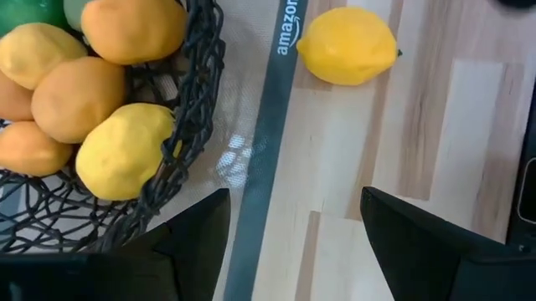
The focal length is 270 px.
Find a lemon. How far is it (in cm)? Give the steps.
Position in the image: (120, 153)
Endpoints: (100, 197), (144, 104)
Span in the image = sqrt((144 - 100)^2 + (197 - 104)^2) = 103 px
True span ≈ 7.5 cm
Distance = focal length * true span / span in the image = 270 * 7.5 / 103 = 19.7 cm
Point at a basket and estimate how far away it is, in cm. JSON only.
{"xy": [56, 220], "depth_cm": 27.6}
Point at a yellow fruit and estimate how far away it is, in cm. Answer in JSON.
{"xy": [347, 45], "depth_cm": 18.2}
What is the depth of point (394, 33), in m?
0.215
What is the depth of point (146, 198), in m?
0.152
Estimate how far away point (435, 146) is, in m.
0.206
